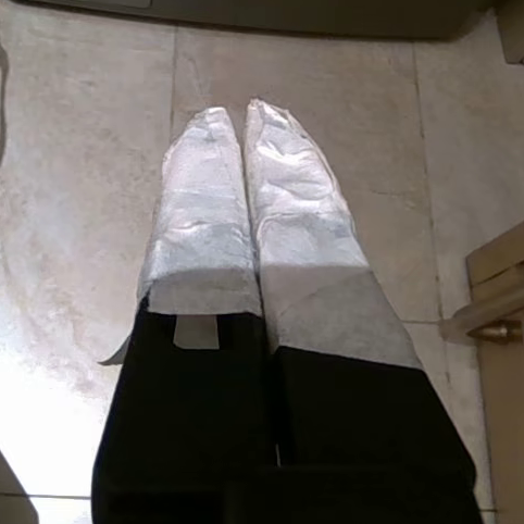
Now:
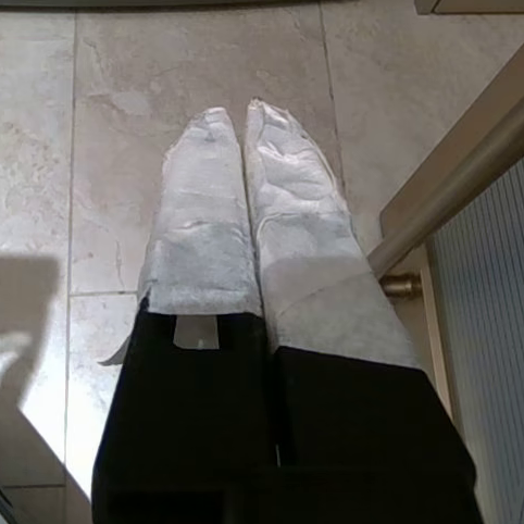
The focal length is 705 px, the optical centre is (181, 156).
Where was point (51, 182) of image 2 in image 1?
[147, 193]
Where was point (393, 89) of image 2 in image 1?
[480, 134]
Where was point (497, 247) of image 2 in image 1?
out of view
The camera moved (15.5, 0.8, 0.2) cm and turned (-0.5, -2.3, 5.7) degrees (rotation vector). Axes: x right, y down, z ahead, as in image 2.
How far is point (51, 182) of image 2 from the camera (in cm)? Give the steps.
In image 1: (147, 193)
Lens distortion: small
With the camera's turn undone = (147, 193) rotated by (0.5, 2.3, -5.7) degrees = (179, 189)
Parallax in x = 179 − 51 = 128 px
Pixels from centre = 179 − 181 = -2 px
Depth = (focal length × move right − pixels from centre × move ahead) ÷ parallax = (705 × 15.5 − (-2) × 0.2) ÷ 128 = (10927.5 − (-0.4)) ÷ 128 = 10927.9 ÷ 128 = 85.4 cm
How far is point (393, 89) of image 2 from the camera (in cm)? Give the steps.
In image 1: (480, 134)
Lens distortion: small
With the camera's turn undone = (480, 134) rotated by (0.5, 2.3, -5.7) degrees = (510, 96)
Parallax in x = 510 − 393 = 117 px
Pixels from centre = 510 − 181 = 329 px
Depth = (focal length × move right − pixels from centre × move ahead) ÷ parallax = (705 × 15.5 − 329 × 0.2) ÷ 117 = (10927.5 − 65.8) ÷ 117 = 10861.7 ÷ 117 = 92.8 cm
